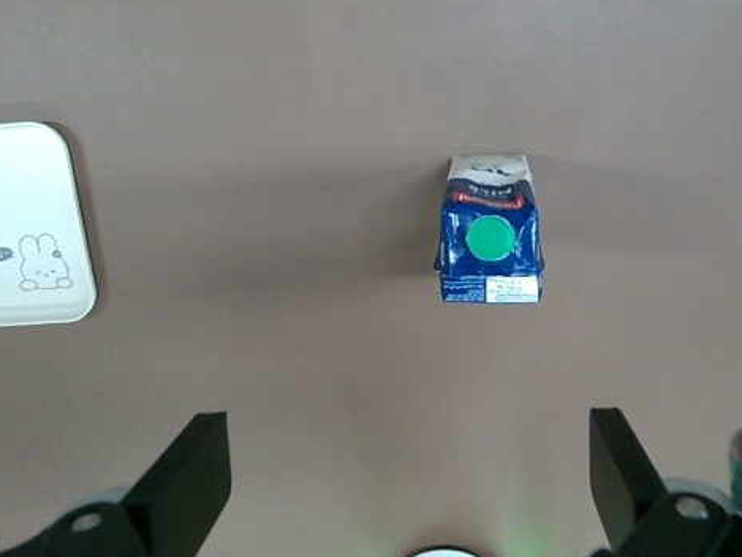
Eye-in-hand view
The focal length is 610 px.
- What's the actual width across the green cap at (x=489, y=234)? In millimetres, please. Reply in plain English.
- The green cap at (x=489, y=234) is roughly 35 mm across.
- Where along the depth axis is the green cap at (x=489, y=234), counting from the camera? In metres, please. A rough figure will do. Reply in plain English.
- The distance from the camera to the green cap at (x=489, y=234) is 0.44 m.
